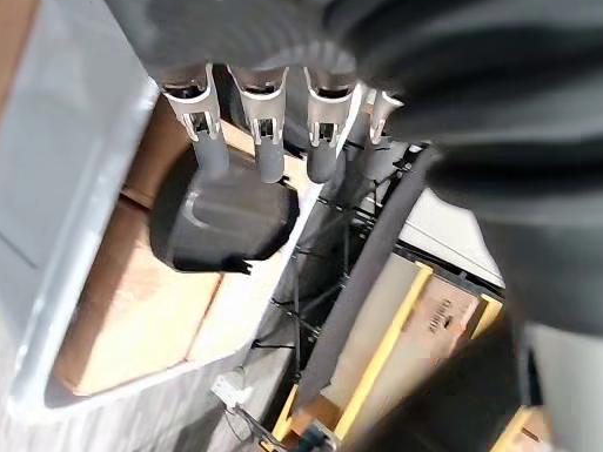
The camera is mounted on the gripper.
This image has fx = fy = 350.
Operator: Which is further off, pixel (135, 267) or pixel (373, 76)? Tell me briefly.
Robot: Pixel (135, 267) is further away.
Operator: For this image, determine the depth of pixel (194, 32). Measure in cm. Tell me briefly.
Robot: 8.2 centimetres.
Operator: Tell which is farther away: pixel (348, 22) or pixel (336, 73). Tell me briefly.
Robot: Pixel (336, 73) is further away.
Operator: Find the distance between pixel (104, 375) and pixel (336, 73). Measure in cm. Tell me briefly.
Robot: roughly 42.4 centimetres
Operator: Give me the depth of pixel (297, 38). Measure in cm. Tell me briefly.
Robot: About 7.9 centimetres.
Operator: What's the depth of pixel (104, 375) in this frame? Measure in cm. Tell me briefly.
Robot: It's about 38.7 centimetres away.
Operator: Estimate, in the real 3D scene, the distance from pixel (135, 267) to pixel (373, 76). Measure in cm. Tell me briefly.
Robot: Roughly 36.1 centimetres in a straight line.
